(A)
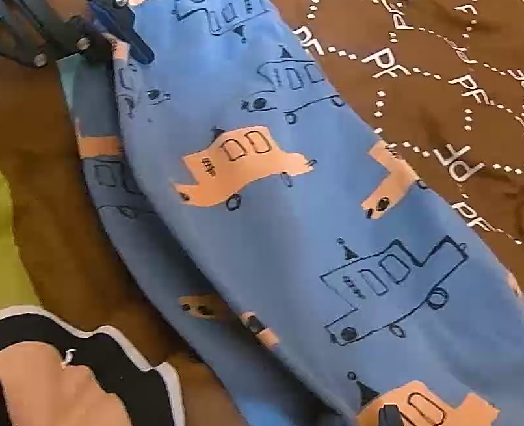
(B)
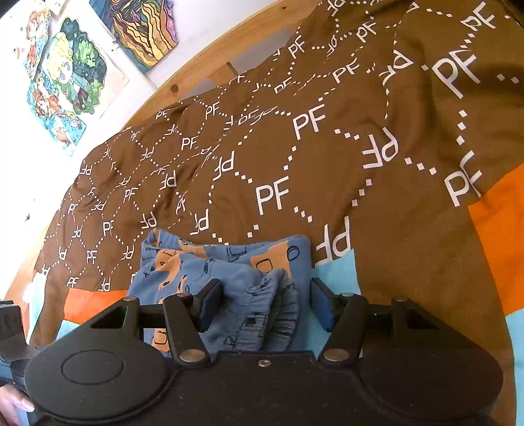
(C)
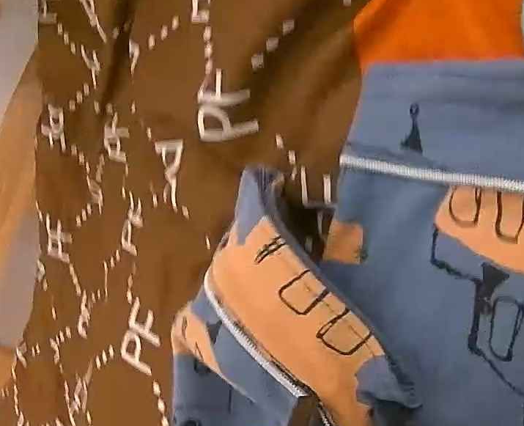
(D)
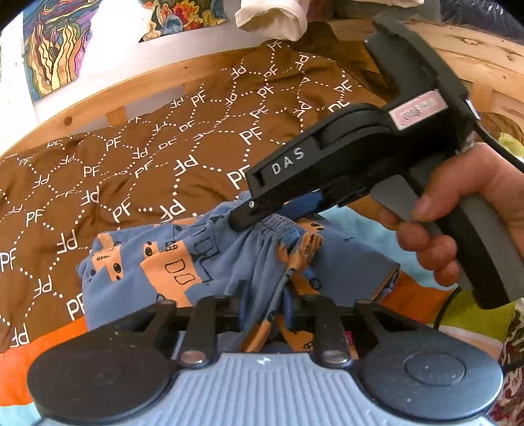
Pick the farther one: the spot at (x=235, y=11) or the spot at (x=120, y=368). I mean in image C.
My answer is the spot at (x=120, y=368).
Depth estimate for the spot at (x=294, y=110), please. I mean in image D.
Maybe 34.3 cm.
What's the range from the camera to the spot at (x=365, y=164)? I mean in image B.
16.3 cm, roughly.
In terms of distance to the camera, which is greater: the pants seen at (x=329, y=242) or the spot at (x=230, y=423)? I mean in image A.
The pants seen at (x=329, y=242), it's more distant.
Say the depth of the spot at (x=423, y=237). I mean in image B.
Depth: 11.8 cm.
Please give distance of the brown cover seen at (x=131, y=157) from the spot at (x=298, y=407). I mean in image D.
It comes to 44.4 cm.
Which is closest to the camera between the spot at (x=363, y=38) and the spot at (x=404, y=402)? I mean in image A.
The spot at (x=404, y=402), by the look of it.
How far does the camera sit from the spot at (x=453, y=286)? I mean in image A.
Somewhere near 23.3 cm.
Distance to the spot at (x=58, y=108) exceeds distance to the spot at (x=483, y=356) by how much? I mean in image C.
Roughly 27.9 cm farther from the camera.
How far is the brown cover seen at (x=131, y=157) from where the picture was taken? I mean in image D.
It's roughly 37.4 cm from the lens.
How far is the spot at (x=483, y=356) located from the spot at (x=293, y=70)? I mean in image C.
Best guess: 12.1 cm.
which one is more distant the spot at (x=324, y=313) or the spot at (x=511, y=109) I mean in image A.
The spot at (x=511, y=109) is further away.
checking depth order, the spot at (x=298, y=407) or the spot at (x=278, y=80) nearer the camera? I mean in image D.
The spot at (x=298, y=407) is closest.
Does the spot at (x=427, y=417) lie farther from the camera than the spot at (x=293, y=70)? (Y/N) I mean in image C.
N
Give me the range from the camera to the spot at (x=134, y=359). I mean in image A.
That's 17.9 cm.
